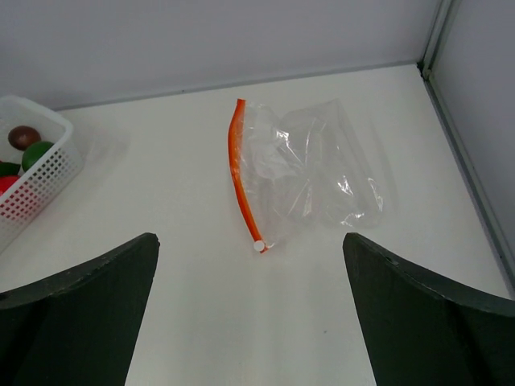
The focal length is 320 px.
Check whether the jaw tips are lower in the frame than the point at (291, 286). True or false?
False.
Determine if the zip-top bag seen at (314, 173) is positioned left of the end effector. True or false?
False.
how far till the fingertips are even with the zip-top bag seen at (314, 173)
About 0.317 m.
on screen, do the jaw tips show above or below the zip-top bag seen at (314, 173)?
Below.
